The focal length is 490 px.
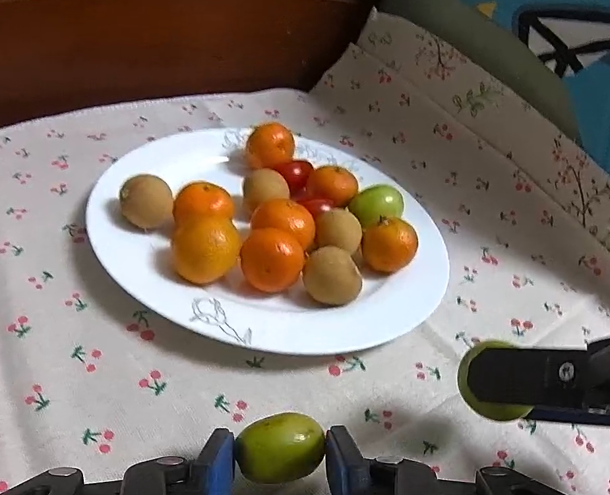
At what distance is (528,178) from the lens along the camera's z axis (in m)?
0.34

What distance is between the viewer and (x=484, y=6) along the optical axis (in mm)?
347

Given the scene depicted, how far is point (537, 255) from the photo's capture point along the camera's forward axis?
0.33m

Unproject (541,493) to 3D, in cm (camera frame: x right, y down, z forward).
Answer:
(4.7, 4.6, 7.8)

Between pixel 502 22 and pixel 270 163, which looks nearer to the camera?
pixel 270 163

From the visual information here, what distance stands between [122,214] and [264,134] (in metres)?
0.11

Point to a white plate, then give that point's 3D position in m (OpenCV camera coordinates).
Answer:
(283, 331), at (-0.009, 0.036, 0.210)

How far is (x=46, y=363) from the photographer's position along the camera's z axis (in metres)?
0.18

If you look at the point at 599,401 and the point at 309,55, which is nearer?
the point at 599,401

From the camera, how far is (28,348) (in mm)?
184

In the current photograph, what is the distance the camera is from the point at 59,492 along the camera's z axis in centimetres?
7.7

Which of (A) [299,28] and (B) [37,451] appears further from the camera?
(A) [299,28]

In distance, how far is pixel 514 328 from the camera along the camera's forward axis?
26.0 centimetres

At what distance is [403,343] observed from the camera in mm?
234

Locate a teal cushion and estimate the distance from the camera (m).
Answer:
[580, 24], 0.282 m

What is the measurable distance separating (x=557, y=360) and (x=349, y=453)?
2.61 inches

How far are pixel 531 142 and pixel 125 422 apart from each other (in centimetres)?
31.8

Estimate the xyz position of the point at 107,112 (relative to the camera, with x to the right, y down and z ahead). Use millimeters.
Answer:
(-153, -111, 359)

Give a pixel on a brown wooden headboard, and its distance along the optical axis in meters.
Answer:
(112, 31), 0.347 meters

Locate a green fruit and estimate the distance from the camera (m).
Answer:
[280,447], 0.134 m

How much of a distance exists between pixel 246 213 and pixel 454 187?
0.590 feet
